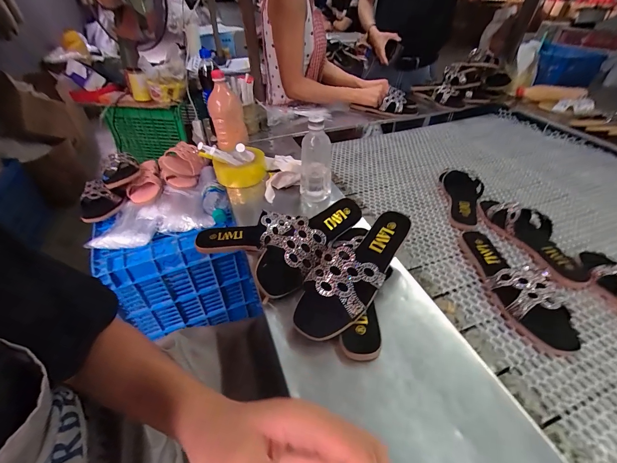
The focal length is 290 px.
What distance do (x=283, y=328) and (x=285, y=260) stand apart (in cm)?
9.9

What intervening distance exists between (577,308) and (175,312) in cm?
85.8

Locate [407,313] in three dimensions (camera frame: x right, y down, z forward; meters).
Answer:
(0.148, 0.122, 0.435)

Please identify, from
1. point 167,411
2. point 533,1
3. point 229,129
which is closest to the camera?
point 167,411

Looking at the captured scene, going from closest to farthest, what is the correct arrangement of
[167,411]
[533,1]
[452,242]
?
[167,411], [452,242], [533,1]

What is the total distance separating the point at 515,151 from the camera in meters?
0.886

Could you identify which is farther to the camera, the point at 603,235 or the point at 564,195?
the point at 564,195

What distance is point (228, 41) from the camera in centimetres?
167.9

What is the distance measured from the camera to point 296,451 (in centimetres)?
17.9

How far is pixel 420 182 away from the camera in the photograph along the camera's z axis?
0.764 m

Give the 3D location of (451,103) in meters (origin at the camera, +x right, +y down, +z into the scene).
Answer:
(0.519, -0.466, 1.056)

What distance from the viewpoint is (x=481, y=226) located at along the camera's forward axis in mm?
613

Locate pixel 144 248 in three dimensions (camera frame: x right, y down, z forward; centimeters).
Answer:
(-38.4, 3.9, 67.8)

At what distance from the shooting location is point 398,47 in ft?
3.893

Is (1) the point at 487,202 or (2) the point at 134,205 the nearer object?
(1) the point at 487,202

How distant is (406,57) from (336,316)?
1.247 meters

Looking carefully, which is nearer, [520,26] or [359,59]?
[520,26]

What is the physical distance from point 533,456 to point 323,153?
1.693ft

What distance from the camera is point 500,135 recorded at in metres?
0.986

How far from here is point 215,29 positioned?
1608 millimetres

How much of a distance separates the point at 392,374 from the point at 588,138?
1002 mm

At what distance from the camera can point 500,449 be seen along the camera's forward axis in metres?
0.299

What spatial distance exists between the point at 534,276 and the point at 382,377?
28.9 cm
